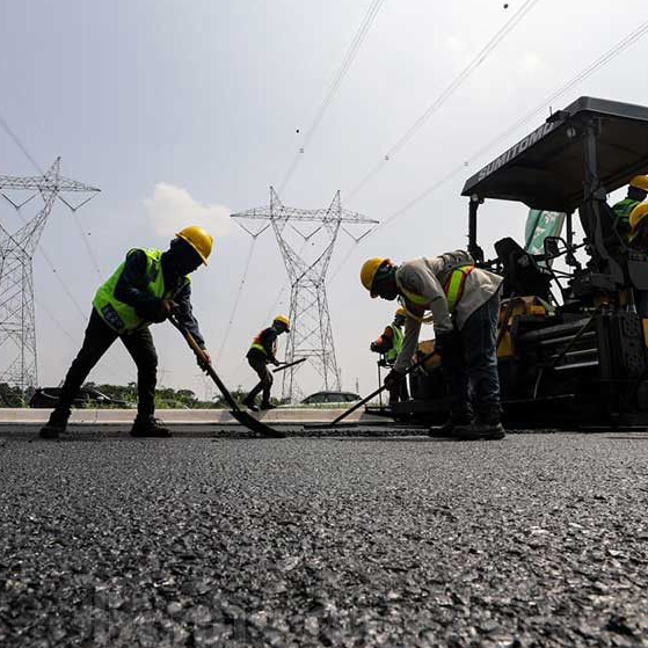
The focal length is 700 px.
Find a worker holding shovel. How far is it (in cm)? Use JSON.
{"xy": [132, 319], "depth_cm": 444.8}
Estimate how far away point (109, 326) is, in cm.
450.1
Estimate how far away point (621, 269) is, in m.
4.62
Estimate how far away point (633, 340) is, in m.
4.37
